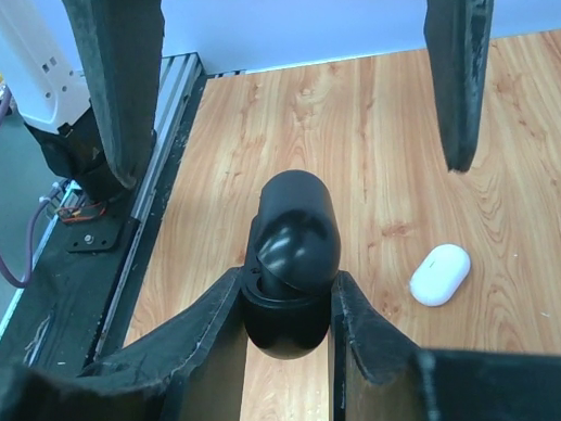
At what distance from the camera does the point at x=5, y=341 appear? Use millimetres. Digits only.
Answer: 525
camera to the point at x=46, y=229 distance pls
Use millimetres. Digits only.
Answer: 628
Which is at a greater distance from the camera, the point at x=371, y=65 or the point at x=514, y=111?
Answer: point at x=371, y=65
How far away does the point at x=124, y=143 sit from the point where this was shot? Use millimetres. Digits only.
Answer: 121
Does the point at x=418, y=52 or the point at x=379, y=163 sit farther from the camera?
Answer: point at x=418, y=52
